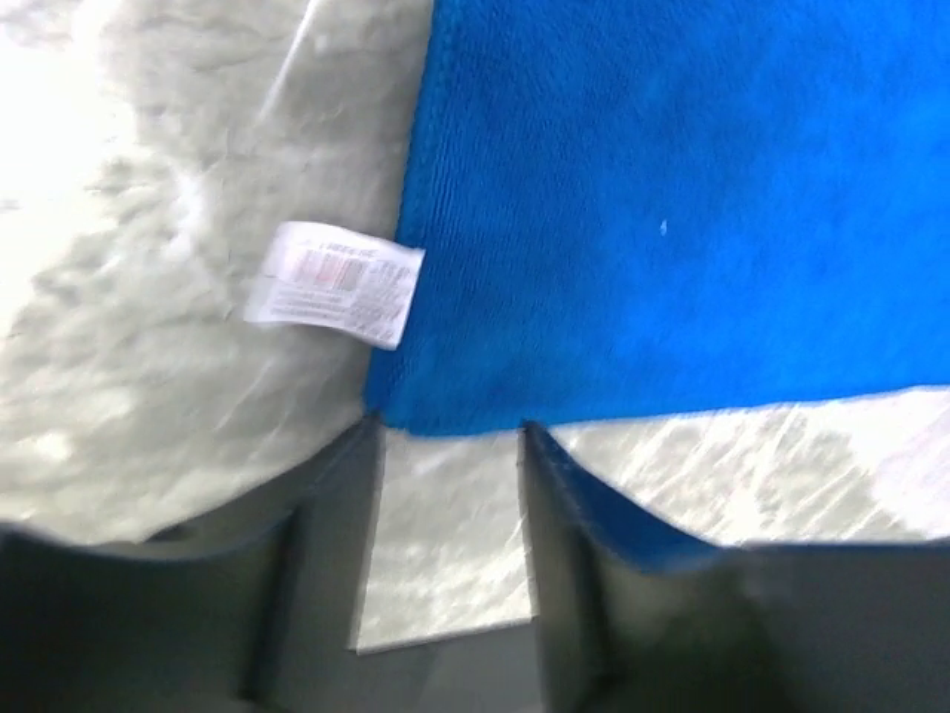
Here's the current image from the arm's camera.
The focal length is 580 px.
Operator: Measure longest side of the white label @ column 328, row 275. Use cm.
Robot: 3.6cm.
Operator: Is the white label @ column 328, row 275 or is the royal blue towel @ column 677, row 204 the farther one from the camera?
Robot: The royal blue towel.
